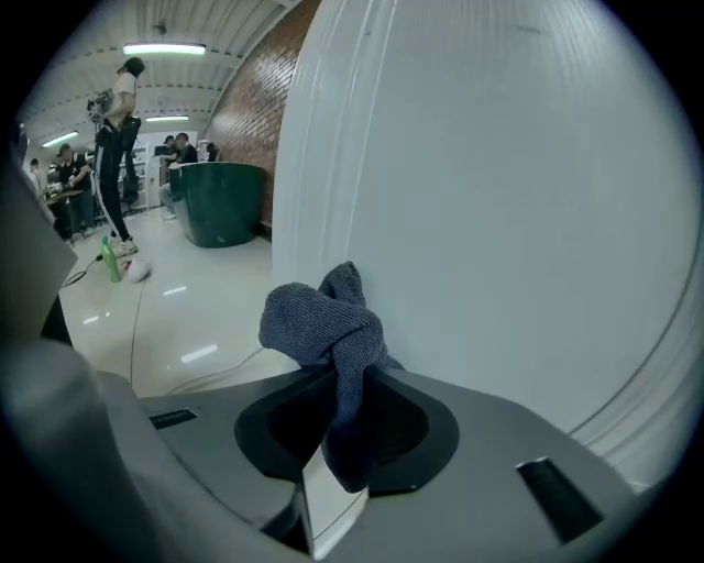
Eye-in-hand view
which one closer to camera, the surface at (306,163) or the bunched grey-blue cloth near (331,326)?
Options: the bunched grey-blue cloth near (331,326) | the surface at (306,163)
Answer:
the bunched grey-blue cloth near (331,326)
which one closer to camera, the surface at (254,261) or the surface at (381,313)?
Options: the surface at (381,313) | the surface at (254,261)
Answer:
the surface at (381,313)
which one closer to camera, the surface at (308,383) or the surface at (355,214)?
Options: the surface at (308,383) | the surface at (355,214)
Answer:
the surface at (308,383)
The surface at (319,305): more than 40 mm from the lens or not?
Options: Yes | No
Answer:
Yes
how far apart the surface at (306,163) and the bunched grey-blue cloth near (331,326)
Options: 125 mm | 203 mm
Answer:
125 mm
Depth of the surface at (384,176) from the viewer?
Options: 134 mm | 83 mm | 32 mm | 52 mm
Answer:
83 mm
